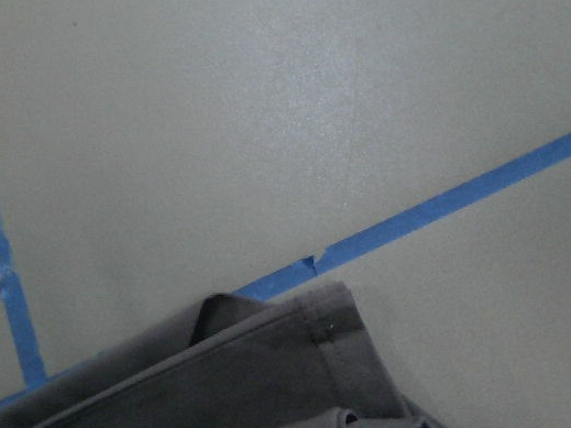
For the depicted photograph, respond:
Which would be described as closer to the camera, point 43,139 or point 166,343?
point 166,343

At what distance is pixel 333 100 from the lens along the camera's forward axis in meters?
0.256

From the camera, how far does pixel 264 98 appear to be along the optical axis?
10.24 inches

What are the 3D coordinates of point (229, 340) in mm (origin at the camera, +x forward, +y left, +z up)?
(209, 23, -53)

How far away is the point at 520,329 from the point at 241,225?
12.5 cm

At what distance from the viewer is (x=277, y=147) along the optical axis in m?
0.249

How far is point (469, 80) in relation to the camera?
0.254 meters

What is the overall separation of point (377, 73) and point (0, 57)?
21.0cm

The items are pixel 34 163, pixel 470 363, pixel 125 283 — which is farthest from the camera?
pixel 34 163

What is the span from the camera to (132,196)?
245mm

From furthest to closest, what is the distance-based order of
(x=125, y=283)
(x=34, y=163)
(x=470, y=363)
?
(x=34, y=163), (x=125, y=283), (x=470, y=363)

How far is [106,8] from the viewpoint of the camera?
0.292 meters

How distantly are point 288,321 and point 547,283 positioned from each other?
0.355 feet

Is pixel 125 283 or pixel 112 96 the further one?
pixel 112 96

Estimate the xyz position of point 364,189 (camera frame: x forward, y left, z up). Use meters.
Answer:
(0.236, -0.036, 0.011)

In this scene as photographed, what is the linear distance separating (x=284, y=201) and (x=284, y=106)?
0.053 meters

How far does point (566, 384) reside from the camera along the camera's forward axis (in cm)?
19.9

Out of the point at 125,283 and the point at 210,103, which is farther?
the point at 210,103

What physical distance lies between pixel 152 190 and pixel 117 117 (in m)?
0.049

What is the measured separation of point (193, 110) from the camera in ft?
0.857

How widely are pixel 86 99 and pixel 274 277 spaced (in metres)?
0.143

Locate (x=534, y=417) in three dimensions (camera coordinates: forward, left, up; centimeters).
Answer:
(19.5, -9.5, -7.8)

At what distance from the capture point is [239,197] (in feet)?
0.788
